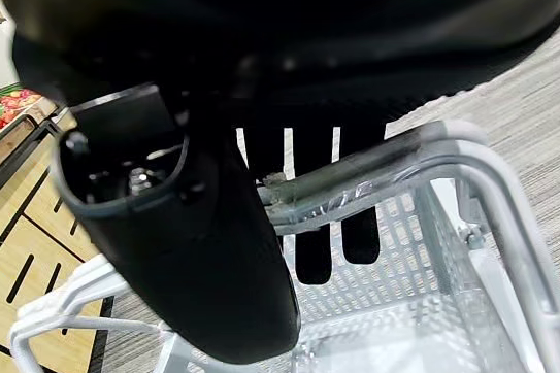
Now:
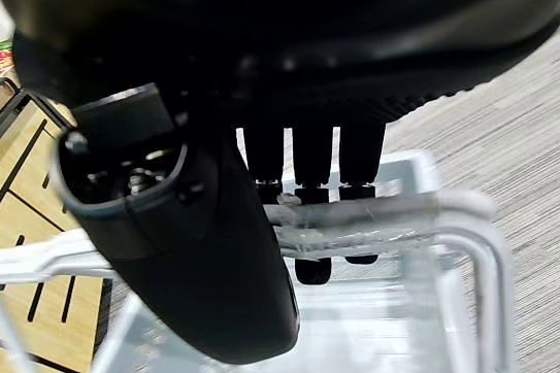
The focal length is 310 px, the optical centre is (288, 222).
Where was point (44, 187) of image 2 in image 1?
[55, 211]
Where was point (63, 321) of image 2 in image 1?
[63, 334]
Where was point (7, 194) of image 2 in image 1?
[21, 217]
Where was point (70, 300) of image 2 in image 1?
hidden
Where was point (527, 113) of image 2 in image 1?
[497, 143]
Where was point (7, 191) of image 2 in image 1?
[22, 214]
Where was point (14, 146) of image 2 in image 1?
[31, 174]
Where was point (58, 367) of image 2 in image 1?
out of view
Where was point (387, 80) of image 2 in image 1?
on the gripper
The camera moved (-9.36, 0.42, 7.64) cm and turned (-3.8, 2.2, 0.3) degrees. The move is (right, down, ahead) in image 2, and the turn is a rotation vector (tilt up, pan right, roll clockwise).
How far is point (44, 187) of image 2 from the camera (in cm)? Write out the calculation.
Same point in image 1: (55, 211)
Lens distortion: small
Corrected for the turn = (55, 211) rotated by (3.8, -2.2, -0.3) degrees = (35, 191)
Shift in x = 35 - 44 = -9 px, too small to triangulate
Estimated depth ≈ 106.8 cm
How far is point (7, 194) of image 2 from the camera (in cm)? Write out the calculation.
Same point in image 1: (21, 217)
Lens distortion: small
Corrected for the turn = (21, 217) rotated by (3.8, -2.2, -0.3) degrees = (-1, 197)
Shift in x = -1 - 7 = -8 px, too small to triangulate
Estimated depth ≈ 88.7 cm
